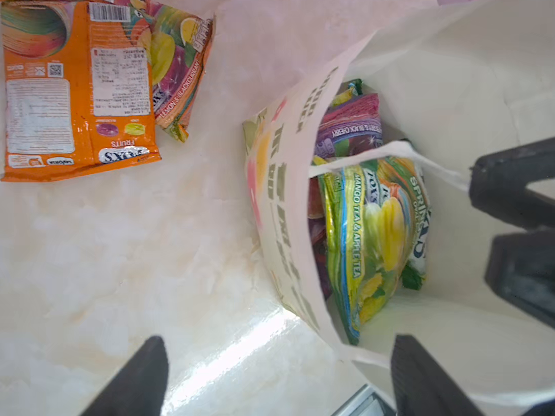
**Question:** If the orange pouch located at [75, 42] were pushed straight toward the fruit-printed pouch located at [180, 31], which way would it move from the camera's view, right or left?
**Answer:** right

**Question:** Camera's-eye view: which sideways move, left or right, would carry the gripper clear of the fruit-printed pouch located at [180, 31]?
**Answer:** right

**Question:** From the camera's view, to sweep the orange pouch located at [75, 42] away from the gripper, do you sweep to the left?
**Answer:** yes

